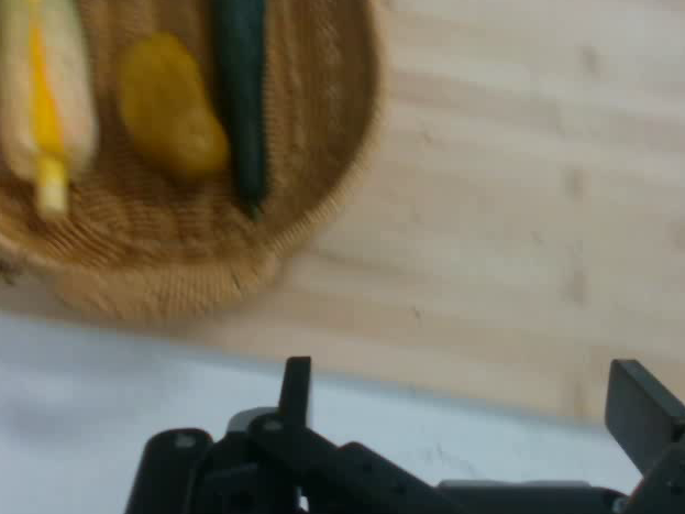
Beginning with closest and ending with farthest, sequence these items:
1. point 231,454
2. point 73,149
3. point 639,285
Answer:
1. point 231,454
2. point 73,149
3. point 639,285

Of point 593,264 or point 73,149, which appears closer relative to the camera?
point 73,149

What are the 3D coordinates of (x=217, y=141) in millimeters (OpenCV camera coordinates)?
(-69, -64, 369)

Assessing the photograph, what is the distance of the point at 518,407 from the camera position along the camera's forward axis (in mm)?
398

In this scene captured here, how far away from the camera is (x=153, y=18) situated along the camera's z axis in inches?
16.16

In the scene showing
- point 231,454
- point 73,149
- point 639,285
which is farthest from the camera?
point 639,285

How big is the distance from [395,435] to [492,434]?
57mm

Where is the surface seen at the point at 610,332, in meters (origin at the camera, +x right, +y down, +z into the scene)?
(0.167, 0.047, 0.417)

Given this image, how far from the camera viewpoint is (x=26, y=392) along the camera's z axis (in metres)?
0.380

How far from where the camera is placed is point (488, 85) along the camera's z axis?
0.469 m

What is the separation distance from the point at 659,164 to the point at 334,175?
0.237m

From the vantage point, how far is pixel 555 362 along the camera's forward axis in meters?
0.408

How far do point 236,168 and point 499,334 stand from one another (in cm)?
18.8

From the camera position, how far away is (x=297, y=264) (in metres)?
0.415

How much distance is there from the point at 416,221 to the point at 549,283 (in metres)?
0.093

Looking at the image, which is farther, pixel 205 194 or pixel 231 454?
pixel 205 194

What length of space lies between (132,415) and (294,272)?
0.124 meters

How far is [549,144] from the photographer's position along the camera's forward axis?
45.8 centimetres

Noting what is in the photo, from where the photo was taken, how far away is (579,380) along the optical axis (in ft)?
1.331

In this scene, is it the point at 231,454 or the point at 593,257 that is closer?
the point at 231,454

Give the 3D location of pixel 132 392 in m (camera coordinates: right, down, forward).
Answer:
(-0.120, 0.078, 0.384)

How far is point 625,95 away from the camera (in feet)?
1.555

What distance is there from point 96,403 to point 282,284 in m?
0.125
